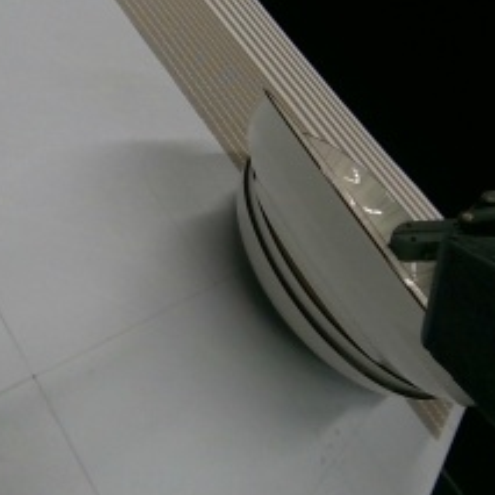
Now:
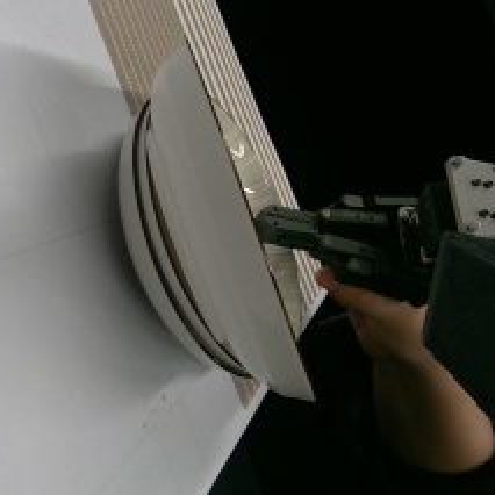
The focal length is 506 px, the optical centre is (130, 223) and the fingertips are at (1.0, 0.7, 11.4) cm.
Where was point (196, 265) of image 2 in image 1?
[330, 290]
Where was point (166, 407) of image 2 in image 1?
[342, 441]
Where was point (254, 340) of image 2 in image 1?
[410, 353]
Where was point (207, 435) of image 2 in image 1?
[398, 467]
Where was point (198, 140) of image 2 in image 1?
[296, 173]
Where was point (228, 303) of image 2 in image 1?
[373, 321]
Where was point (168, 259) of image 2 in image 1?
[304, 291]
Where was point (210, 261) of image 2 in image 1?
[342, 280]
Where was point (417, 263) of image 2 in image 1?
out of view
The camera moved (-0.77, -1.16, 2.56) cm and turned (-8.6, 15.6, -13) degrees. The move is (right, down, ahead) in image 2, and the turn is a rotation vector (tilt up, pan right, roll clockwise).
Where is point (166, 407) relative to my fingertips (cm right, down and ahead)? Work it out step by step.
In image 1: (342, 441)
Lens distortion: small
With the camera's turn undone = (342, 441) rotated by (8.6, -15.6, 13) degrees = (148, 369)
Parallax in y = 369 - 407 = -38 px
Pixels from centre = 369 - 223 = 146 px
Depth = (focal length * move down - pixels from centre * move ahead) / parallax = (506 * (-1.16) - 146 * 2.56) / (-38) = (-586.96 - 373.76) / (-38) = -960.72 / (-38) = 25.3 cm
Right of the camera = (x - centre x) * depth / focal length = (166 - 130) * 25.3 / 506 = 1.8 cm
Down from the camera = (y - centre y) * depth / focal length = (407 - 223) * 25.3 / 506 = 9.2 cm
From the fingertips = (right, down, depth) - fingertips = (1.8, 9.2, 25.3) - (1.0, 0.7, 11.4) = (0.8, 8.5, 13.9) cm
Is that point where the fingertips would close? no
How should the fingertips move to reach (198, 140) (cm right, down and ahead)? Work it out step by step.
In image 1: (296, 173)
Lens distortion: small
With the camera's turn undone = (296, 173) rotated by (8.6, -15.6, 13) degrees = (171, 122)
Parallax in x = 171 - 198 = -27 px
Pixels from centre = 171 - 130 = 41 px
Depth = (focal length * move right - pixels from centre * move ahead) / parallax = (506 * (-0.77) - 41 * 2.56) / (-27) = (-389.62 - 104.96) / (-27) = -494.58 / (-27) = 18.3 cm
Right of the camera = (x - centre x) * depth / focal length = (198 - 130) * 18.3 / 506 = 2.5 cm
Down from the camera = (y - centre y) * depth / focal length = (140 - 223) * 18.3 / 506 = -3.0 cm
From the fingertips = (right, down, depth) - fingertips = (2.5, -3.0, 18.3) - (1.0, 0.7, 11.4) = (1.5, -3.7, 6.9) cm
Is that point where the fingertips would close? no
